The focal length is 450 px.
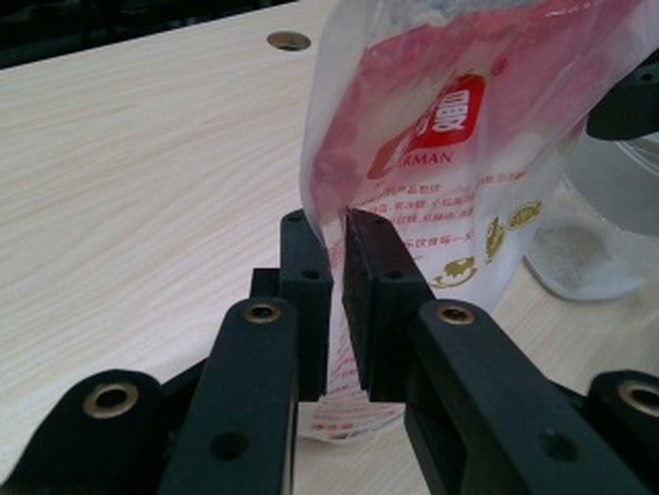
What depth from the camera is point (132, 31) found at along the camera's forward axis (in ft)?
3.360

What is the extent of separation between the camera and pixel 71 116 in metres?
0.355

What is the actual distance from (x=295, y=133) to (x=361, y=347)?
0.318m

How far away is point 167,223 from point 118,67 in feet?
0.712

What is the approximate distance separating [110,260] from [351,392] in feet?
0.582

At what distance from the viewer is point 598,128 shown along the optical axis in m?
0.139

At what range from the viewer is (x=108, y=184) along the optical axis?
310 millimetres

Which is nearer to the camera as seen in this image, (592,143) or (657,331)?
(592,143)

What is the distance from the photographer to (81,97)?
0.374m

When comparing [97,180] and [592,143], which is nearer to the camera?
[592,143]

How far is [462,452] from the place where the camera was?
0.226 ft

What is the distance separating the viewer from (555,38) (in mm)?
102

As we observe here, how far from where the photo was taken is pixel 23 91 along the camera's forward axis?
368 millimetres

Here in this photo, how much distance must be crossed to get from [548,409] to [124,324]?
0.765ft

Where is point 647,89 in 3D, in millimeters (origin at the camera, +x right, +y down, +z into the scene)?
(93, -46, 137)

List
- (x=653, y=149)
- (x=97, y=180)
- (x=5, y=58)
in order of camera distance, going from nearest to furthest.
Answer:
(x=653, y=149) → (x=97, y=180) → (x=5, y=58)

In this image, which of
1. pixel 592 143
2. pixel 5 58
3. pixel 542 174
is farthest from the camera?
pixel 5 58

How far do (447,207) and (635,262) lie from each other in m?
0.206

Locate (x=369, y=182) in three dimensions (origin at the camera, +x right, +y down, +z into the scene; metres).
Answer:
(0.009, -0.015, 0.108)

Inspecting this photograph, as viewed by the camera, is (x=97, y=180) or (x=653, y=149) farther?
(x=97, y=180)

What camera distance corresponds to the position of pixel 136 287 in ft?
0.846

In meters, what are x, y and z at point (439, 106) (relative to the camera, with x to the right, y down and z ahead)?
(0.025, -0.032, 0.103)

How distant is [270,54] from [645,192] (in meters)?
0.367
